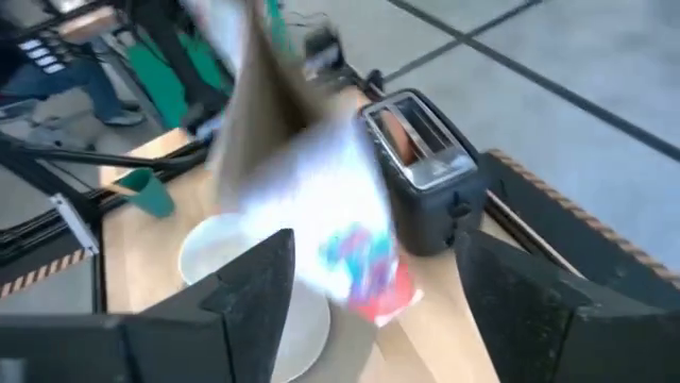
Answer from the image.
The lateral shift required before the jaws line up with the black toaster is 12.5 cm to the right.
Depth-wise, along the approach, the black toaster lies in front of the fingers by 35.7 cm.
